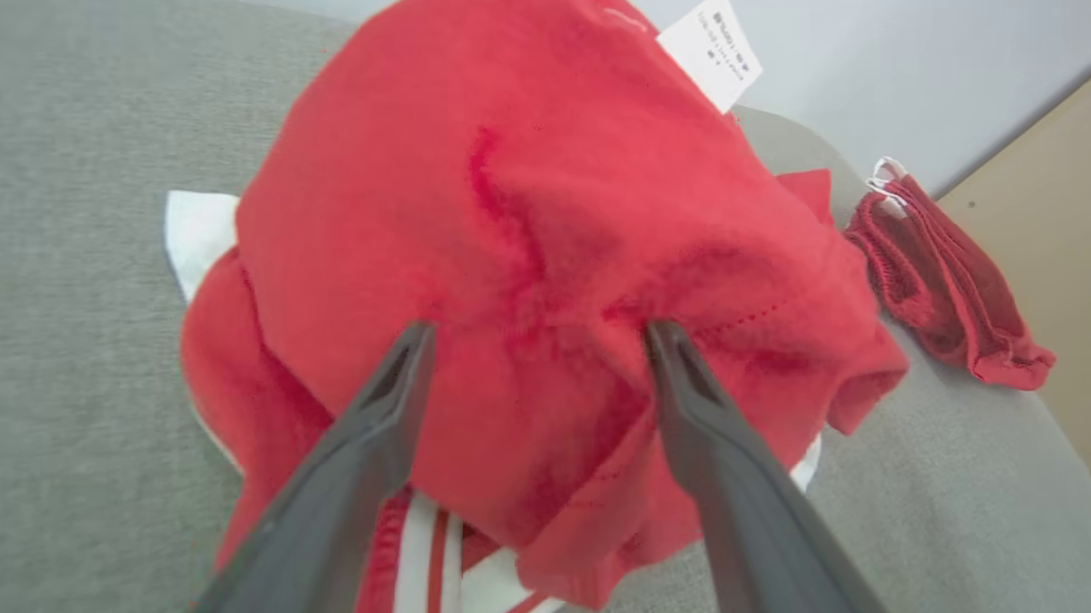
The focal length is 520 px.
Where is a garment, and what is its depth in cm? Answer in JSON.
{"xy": [943, 292], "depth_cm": 32.3}
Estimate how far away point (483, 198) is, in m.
0.113
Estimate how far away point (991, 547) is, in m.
0.264
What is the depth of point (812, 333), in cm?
11.0
